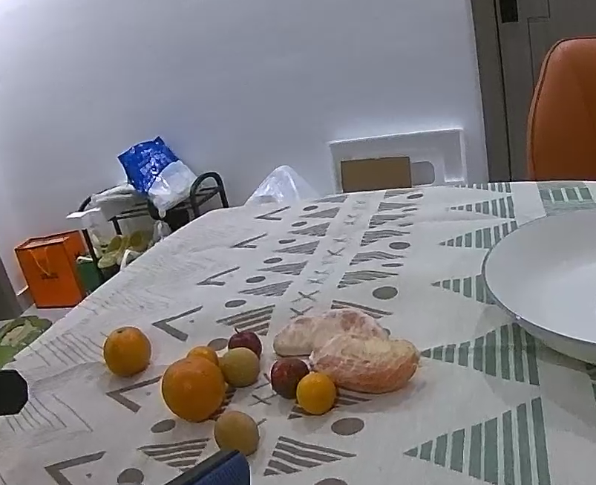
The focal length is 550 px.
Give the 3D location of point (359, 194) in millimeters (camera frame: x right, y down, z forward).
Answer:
(75, -60, 681)

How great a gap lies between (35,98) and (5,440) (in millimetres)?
2384

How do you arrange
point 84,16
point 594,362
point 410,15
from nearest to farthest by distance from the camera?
1. point 594,362
2. point 410,15
3. point 84,16

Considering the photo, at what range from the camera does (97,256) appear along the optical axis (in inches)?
91.69

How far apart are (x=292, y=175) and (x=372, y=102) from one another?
37.0 centimetres

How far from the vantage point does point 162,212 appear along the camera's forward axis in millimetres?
2032

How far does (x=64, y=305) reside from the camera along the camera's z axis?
101.72 inches

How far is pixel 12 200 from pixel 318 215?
255.2cm

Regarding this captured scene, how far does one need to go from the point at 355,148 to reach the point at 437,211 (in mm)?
1362

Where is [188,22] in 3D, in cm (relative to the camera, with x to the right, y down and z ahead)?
(-44.1, -82.8, 196.1)

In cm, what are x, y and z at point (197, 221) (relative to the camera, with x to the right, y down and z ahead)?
(-13.6, -3.0, 74.3)

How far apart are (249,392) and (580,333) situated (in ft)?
0.719

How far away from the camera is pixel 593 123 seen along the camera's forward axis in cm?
73.4

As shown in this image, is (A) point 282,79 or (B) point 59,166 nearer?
(A) point 282,79

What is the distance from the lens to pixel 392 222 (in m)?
0.556

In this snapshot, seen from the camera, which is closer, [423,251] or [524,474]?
[524,474]

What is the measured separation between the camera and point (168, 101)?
2122 millimetres

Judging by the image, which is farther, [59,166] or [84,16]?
[59,166]

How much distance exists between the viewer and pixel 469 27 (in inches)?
64.10

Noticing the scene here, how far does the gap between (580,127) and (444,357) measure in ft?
1.859

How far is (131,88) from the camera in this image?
2.156m

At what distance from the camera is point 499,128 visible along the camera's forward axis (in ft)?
5.610

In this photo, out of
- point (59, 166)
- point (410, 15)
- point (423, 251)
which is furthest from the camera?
point (59, 166)
